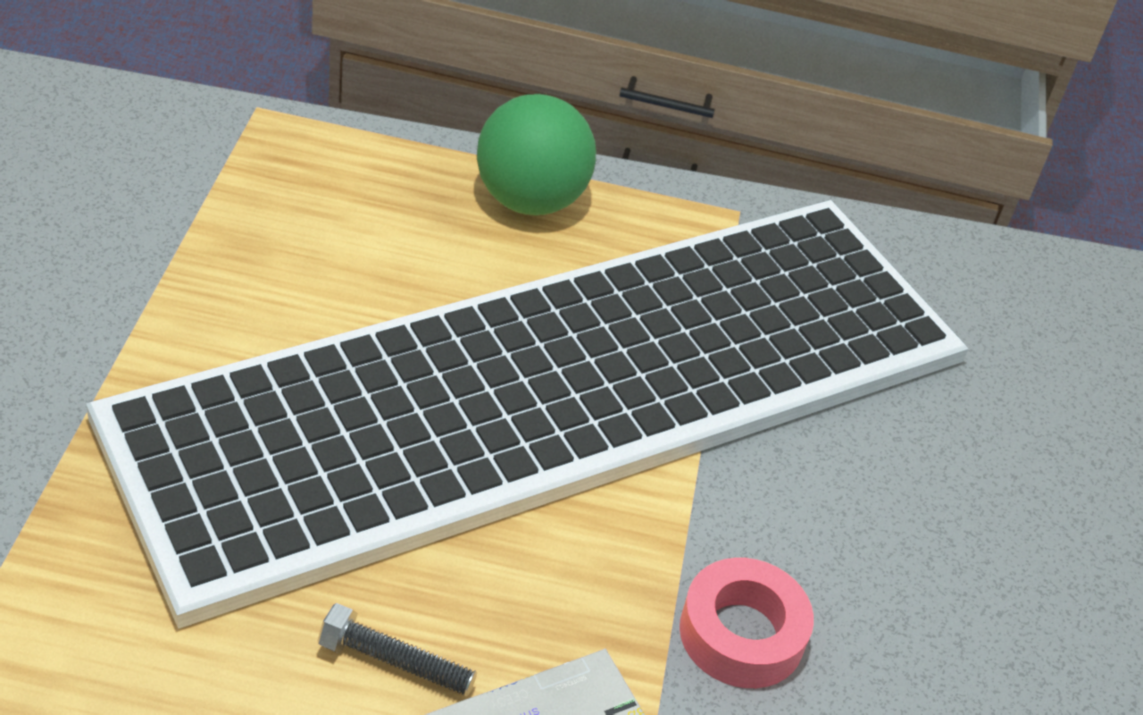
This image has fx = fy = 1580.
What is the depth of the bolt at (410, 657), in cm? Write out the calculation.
Physical size ≈ 6.8 cm
Endpoints: (322, 622), (473, 682)
Size in the image = √((473 - 322)² + (682 - 622)²) = 162 px
Distance from the camera = focal length · physical size / size in the image = 1580 · 6.8 / 162 = 66.3 cm
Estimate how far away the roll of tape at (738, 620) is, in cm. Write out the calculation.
Physical size ≈ 5.5 cm
Endpoints: (685, 602), (806, 643)
Size in the image = √((806 - 685)² + (643 - 602)²) = 128 px
Distance from the camera = focal length · physical size / size in the image = 1580 · 5.5 / 128 = 67.9 cm
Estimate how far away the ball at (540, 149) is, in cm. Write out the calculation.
Physical size ≈ 6.5 cm
Endpoints: (494, 196), (578, 112)
Size in the image = √((578 - 494)² + (196 - 112)²) = 119 px
Distance from the camera = focal length · physical size / size in the image = 1580 · 6.5 / 119 = 86.3 cm
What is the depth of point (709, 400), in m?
0.786
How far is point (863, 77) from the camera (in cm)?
190.7
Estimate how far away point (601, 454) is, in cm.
75.6
